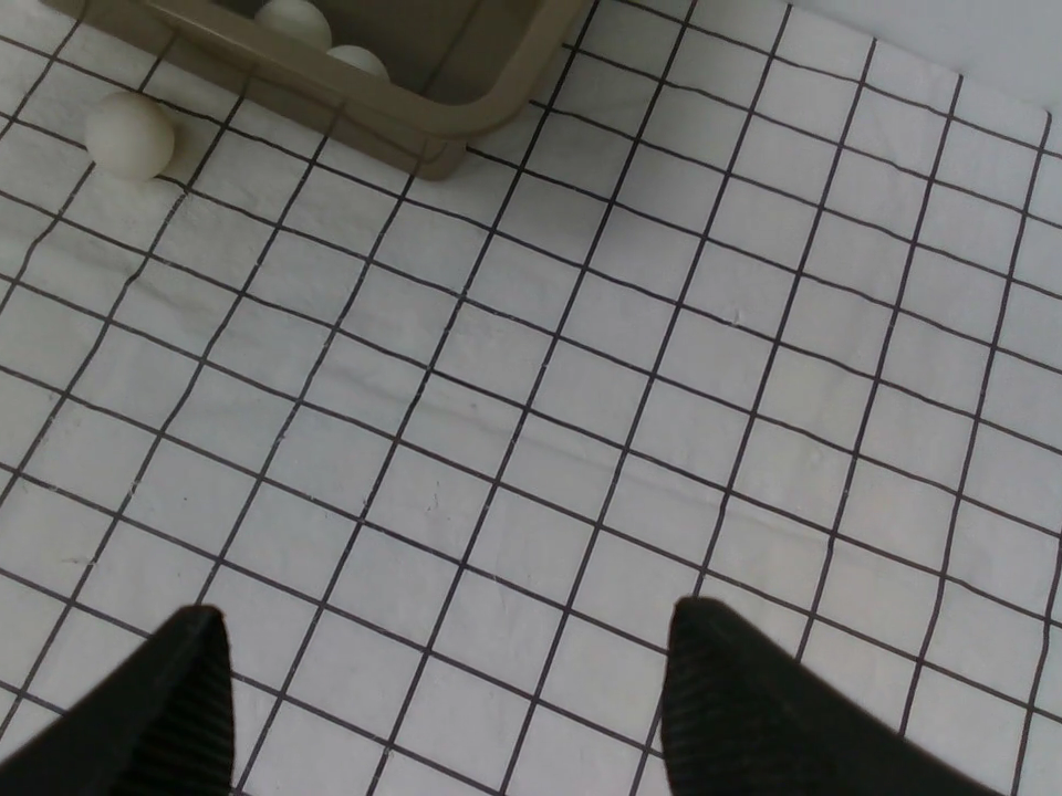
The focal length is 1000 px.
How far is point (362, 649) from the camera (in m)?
0.411
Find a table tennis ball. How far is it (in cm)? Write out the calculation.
Location: (127, 123)
Edges: (111, 174), (149, 99)
Size in pixels = sqrt((149 - 111)^2 + (174 - 99)^2) = 84 px
Actual size: about 3.9 cm
Distance = focal length * actual size / size in pixels = 1000 * 3.9 / 84 = 46.4 cm
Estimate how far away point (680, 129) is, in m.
0.505
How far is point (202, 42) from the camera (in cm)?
46.8
